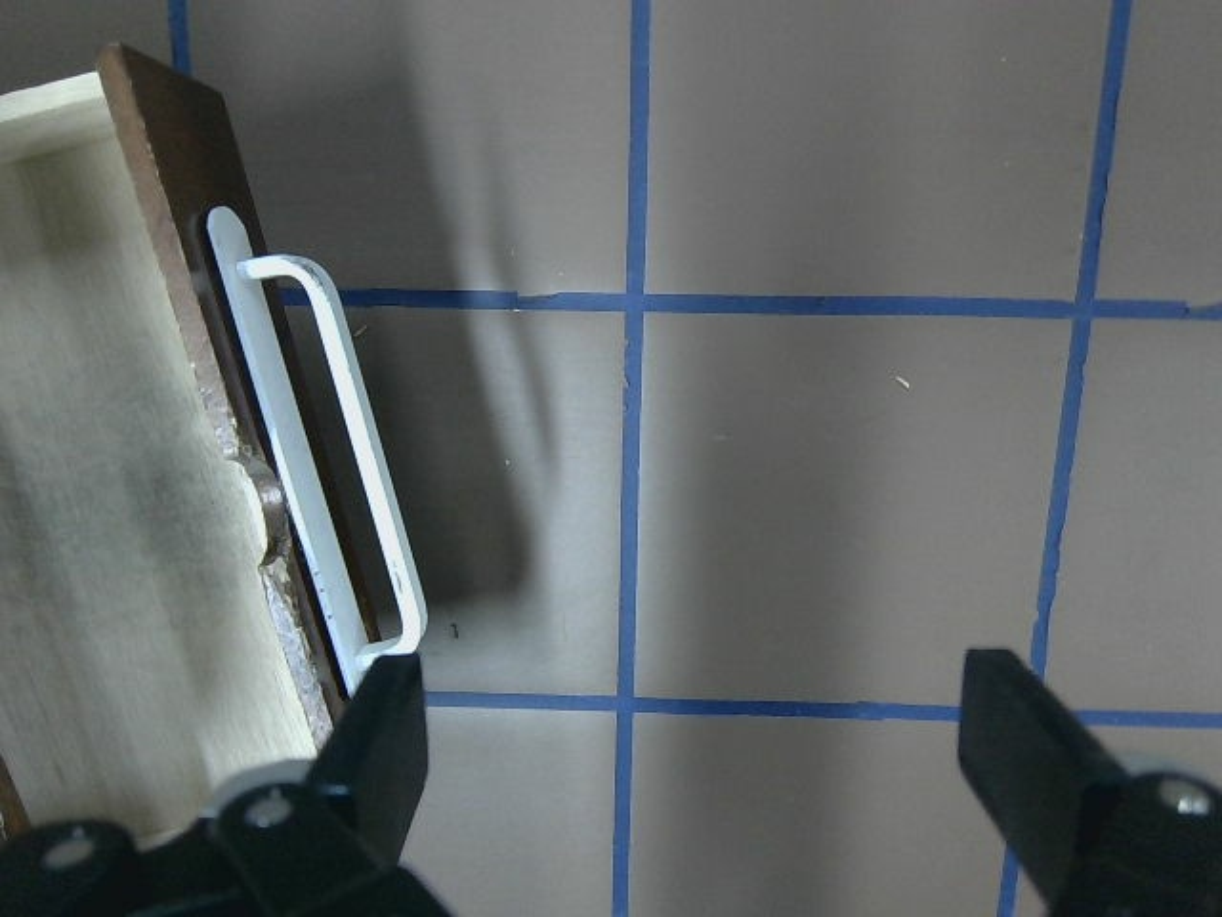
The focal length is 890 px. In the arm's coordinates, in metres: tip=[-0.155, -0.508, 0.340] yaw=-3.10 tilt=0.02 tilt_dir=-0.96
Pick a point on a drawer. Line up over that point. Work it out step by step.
Drawer: pixel (167, 660)
Going straight down, the gripper lands at: (669, 411)
Gap right in the picture ≈ -0.229 m
Gap up in the picture ≈ -0.095 m
Picture right, in the arm's axes = (cos(yaw), sin(yaw)) = (cos(-3.10), sin(-3.10)) = (-0.999, -0.042)
Picture up, in the arm's axes = (-sin(yaw), cos(yaw)) = (0.042, -0.999)
Move = gap right × picture right + gap up × picture up = -0.229 × (-0.999, -0.042) + (-0.095) × (0.042, -0.999) = (0.225, 0.105) m
New position = tip + move = (-0.155, -0.508) + (0.225, 0.105) = (0.070, -0.403) m
Length of the move = √(0.225² + 0.105²) = 0.248 m
Lined up before the move (within 0.02 m)? 0.248 ≥ 0.02, so no
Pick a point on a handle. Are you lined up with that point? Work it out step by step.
Handle: pixel (243, 272)
Going straight down, the gripper lands at: (669, 411)
Gap right in the picture ≈ -0.157 m
Gap up in the picture ≈ 0.076 m
Picture right, in the arm's axes = (cos(yaw), sin(yaw)) = (cos(-3.10), sin(-3.10)) = (-0.999, -0.042)
Picture up, in the arm's axes = (-sin(yaw), cos(yaw)) = (0.042, -0.999)
Move = gap right × picture right + gap up × picture up = -0.157 × (-0.999, -0.042) + 0.076 × (0.042, -0.999) = (0.160, -0.069) m
New position = tip + move = (-0.155, -0.508) + (0.160, -0.069) = (0.005, -0.577) m
Length of the move = √(0.160² + (-0.069)²) = 0.174 m
Lined up (within 0.02 m)? 0.174 ≥ 0.02, so no
